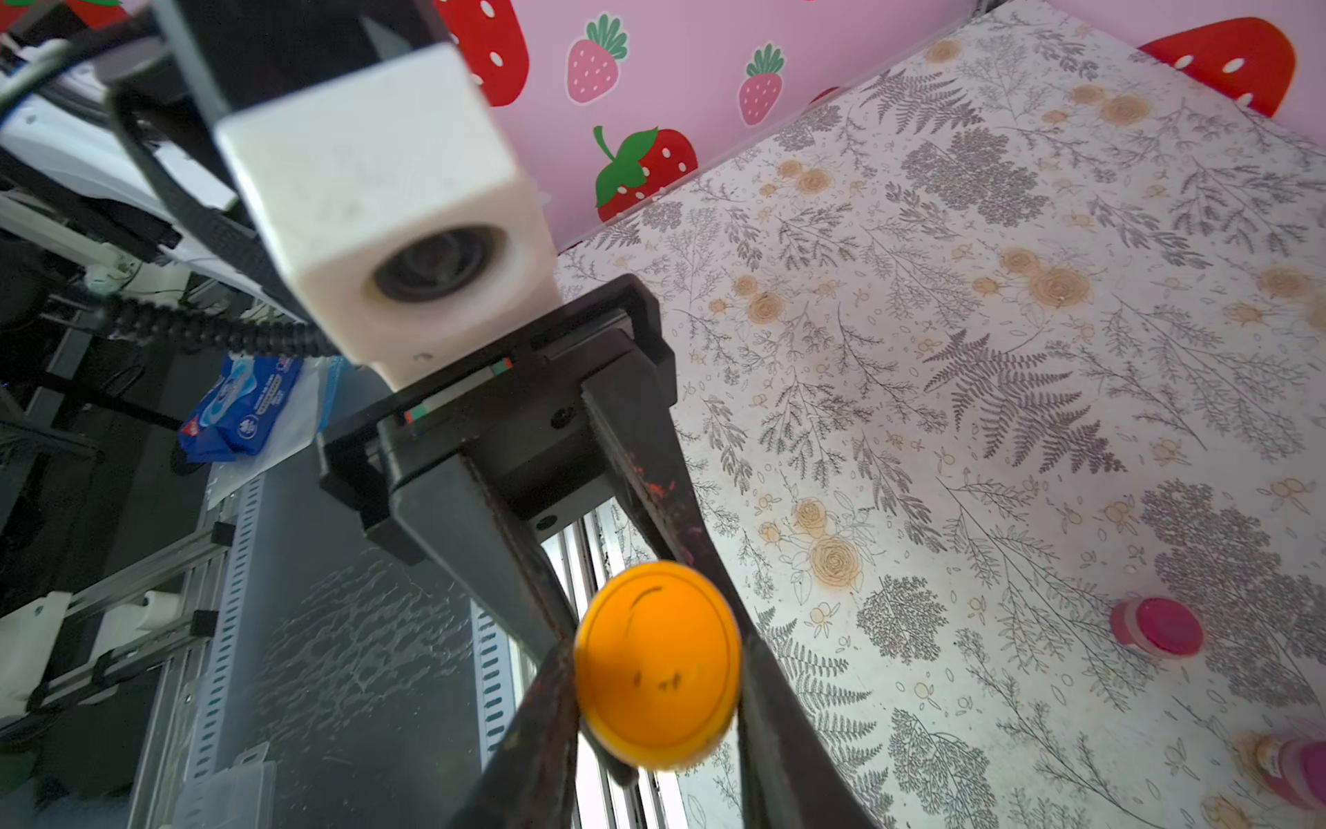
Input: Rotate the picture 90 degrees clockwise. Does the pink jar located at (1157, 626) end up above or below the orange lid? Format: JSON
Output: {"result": "below"}
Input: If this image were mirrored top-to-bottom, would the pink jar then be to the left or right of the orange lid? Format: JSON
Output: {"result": "right"}
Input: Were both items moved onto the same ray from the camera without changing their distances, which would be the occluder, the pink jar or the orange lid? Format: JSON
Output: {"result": "the orange lid"}
